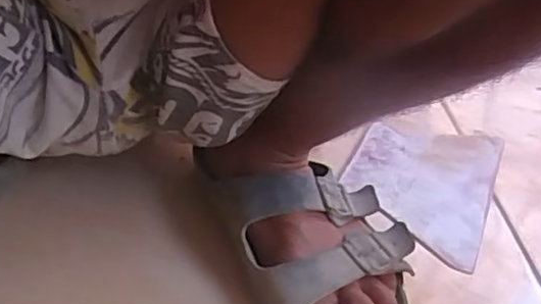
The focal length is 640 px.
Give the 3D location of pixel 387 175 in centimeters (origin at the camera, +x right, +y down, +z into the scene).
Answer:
(10.7, 2.2, 58.5)

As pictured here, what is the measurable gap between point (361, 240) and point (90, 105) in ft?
0.685

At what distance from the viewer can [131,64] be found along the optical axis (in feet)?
1.362

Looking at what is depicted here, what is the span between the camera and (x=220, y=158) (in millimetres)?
511

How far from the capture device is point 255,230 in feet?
1.451

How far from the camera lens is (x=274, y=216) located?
0.440 m

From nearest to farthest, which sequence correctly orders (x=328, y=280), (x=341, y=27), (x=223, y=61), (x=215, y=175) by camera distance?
(x=341, y=27), (x=223, y=61), (x=328, y=280), (x=215, y=175)

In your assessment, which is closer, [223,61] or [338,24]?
[338,24]

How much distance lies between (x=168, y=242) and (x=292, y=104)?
0.561 ft

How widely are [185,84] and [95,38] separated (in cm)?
6.5

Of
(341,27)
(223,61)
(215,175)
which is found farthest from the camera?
(215,175)

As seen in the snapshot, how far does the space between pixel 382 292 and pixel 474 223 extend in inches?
5.75

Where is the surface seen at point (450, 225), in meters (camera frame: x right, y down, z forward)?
(0.151, 0.062, 0.538)

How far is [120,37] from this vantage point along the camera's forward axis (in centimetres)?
40.6

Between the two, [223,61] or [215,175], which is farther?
[215,175]

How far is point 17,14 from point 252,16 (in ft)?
0.493

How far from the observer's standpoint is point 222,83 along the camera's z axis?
39.2cm

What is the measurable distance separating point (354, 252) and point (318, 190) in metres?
0.051

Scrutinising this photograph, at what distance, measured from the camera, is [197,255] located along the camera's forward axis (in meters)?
0.501

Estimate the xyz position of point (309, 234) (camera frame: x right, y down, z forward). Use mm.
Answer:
(27, 57, 444)

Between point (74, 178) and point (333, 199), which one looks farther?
point (74, 178)

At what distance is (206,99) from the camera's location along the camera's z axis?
407 millimetres

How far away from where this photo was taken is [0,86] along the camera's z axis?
15.82 inches
